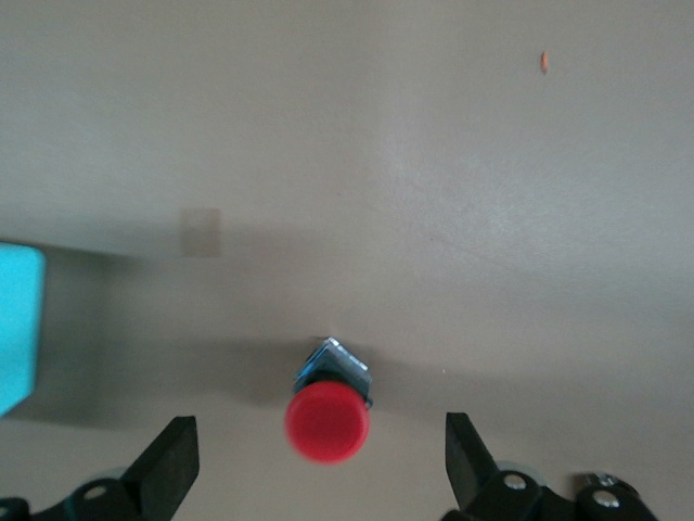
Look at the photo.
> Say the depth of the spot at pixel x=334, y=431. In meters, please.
approximately 0.19 meters
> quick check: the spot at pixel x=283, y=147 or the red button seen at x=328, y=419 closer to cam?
the red button seen at x=328, y=419
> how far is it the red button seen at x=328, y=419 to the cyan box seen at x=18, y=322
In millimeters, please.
approximately 183 millimeters
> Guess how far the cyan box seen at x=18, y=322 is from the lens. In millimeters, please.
approximately 231 millimeters
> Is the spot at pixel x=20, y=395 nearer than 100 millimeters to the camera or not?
no
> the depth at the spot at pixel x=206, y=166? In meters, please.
approximately 0.25 meters
